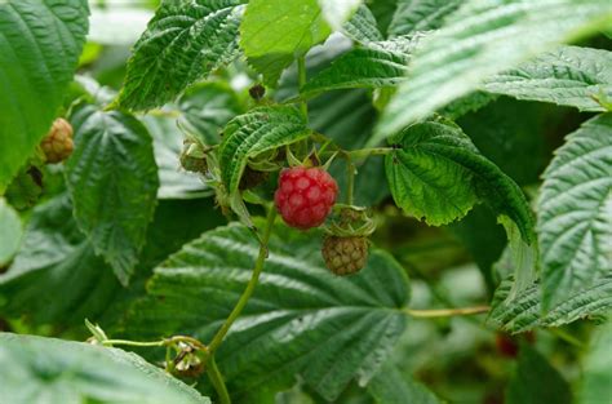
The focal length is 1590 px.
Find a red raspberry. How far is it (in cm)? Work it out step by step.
Position in the image: (305, 196)
Edges: (289, 225), (320, 168)
Apparent size = sqrt((320 - 289)**2 + (225 - 168)**2) = 65 px
True size ~ 1.7 cm
Distance from the camera = focal length * true size / apparent size = 1590 * 1.7 / 65 = 41.6 cm
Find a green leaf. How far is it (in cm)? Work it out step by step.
Position in the image: (279, 311)
Edges: (150, 291), (403, 329)
Apparent size = sqrt((403 - 150)**2 + (329 - 291)**2) = 256 px
True size ~ 8.6 cm
Distance from the camera = focal length * true size / apparent size = 1590 * 8.6 / 256 = 53.4 cm
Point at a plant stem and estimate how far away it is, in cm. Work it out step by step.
Position in the image: (248, 285)
Edges: (211, 355), (275, 209)
Apparent size = sqrt((275 - 211)**2 + (355 - 209)**2) = 159 px
True size ~ 4.7 cm
Distance from the camera = focal length * true size / apparent size = 1590 * 4.7 / 159 = 47.0 cm
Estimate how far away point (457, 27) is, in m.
0.350
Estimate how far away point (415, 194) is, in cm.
43.9
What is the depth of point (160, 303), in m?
0.524
